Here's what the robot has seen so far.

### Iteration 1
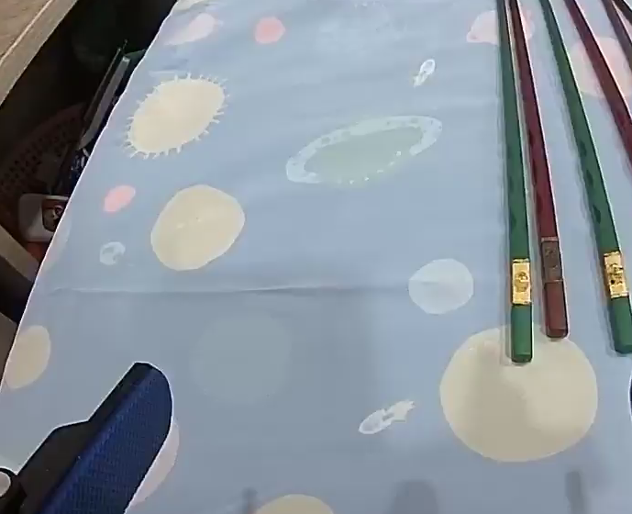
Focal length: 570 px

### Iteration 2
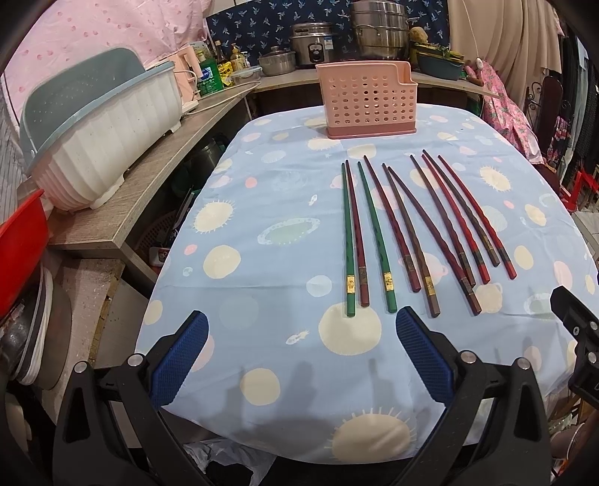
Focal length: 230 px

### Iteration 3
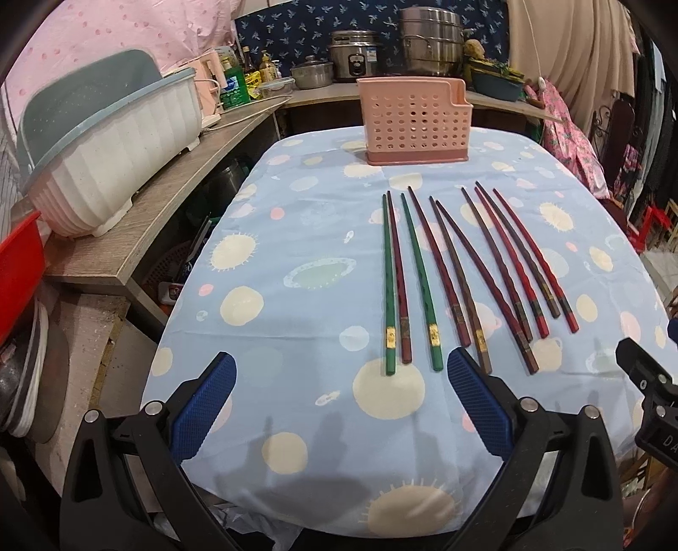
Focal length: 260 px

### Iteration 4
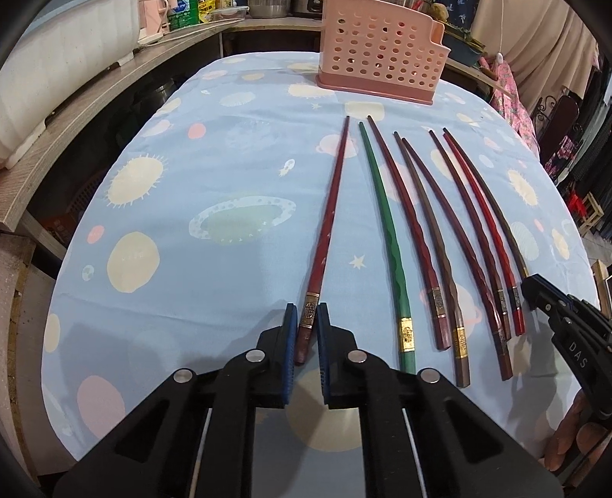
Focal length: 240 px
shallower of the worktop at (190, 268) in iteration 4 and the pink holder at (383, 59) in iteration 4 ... the worktop
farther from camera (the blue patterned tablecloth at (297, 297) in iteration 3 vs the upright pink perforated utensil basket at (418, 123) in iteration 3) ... the upright pink perforated utensil basket
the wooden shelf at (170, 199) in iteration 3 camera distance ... 31 cm
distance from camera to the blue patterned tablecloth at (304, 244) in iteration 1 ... 24 cm
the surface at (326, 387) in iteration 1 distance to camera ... 21 cm
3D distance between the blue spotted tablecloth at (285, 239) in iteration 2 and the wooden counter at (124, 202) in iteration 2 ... 28 cm
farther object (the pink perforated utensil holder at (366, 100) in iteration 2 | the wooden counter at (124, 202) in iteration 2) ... the pink perforated utensil holder
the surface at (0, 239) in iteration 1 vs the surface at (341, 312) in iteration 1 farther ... the surface at (0, 239) in iteration 1
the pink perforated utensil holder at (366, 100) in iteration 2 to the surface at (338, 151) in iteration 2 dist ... 12 cm
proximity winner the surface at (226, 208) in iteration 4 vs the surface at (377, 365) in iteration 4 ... the surface at (377, 365) in iteration 4
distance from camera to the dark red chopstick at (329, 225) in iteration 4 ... 16 cm
